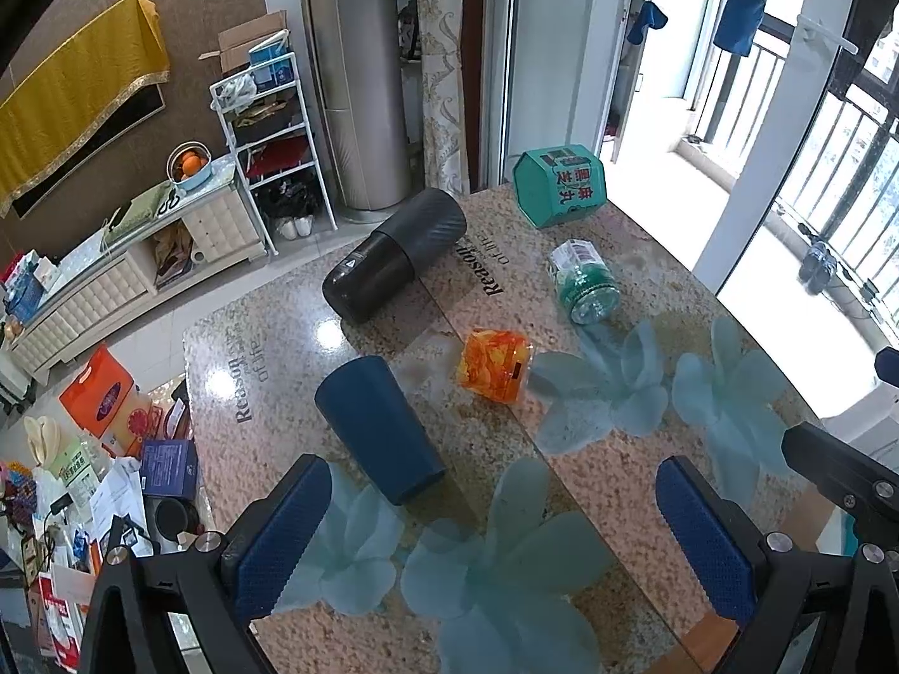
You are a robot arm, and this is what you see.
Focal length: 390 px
1. Going sideways from the right border of the picture to the dark blue cup, would the path cross the green bottle near (584, 290)'s horizontal position?
Yes.
2. Seen by the camera, which item is not farther left, the green bottle near (584, 290) or the black cylinder near (394, 262)?
The green bottle.
